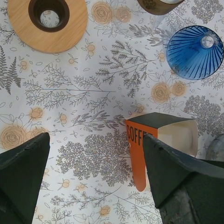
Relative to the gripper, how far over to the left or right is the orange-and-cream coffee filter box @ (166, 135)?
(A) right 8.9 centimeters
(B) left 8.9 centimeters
A
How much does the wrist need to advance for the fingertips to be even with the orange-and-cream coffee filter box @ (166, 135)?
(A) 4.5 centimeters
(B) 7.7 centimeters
A
